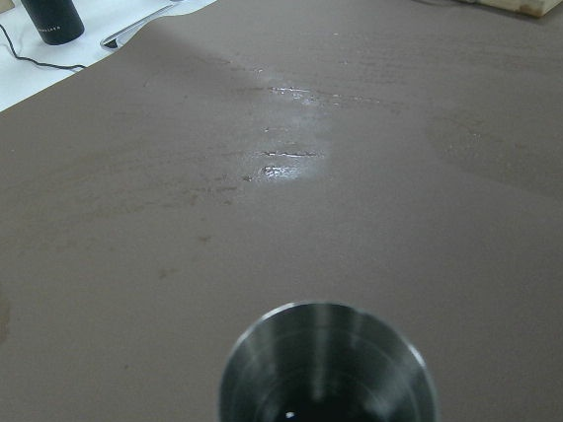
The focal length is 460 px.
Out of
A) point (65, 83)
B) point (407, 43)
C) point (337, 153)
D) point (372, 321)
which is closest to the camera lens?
point (372, 321)

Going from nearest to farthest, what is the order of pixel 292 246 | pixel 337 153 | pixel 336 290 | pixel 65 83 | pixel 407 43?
pixel 336 290 < pixel 292 246 < pixel 337 153 < pixel 407 43 < pixel 65 83

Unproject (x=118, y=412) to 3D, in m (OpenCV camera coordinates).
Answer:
(-0.079, 0.098, 0.220)

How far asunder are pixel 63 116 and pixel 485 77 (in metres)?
0.35

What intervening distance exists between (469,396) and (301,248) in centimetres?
11.6

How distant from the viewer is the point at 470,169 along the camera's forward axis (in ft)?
0.96

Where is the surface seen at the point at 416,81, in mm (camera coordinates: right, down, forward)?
(106, -103, 365)

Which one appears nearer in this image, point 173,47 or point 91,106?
point 91,106

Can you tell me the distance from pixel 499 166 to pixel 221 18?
334 millimetres

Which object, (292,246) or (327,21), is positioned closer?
(292,246)

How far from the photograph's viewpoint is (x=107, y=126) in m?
0.39

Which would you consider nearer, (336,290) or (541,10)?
(336,290)

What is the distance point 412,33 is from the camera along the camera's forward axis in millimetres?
415

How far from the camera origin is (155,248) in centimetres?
28.7

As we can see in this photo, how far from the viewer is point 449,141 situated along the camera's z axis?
0.31 meters

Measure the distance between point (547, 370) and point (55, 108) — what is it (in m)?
0.42

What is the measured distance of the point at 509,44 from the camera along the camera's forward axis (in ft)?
1.25

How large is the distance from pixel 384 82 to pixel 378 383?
262 mm

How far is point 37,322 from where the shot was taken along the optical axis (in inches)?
10.32

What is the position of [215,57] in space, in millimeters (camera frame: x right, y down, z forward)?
(-62, -145, 437)

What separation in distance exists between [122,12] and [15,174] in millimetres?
547

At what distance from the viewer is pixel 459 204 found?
274 millimetres

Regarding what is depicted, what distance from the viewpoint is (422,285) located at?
242mm
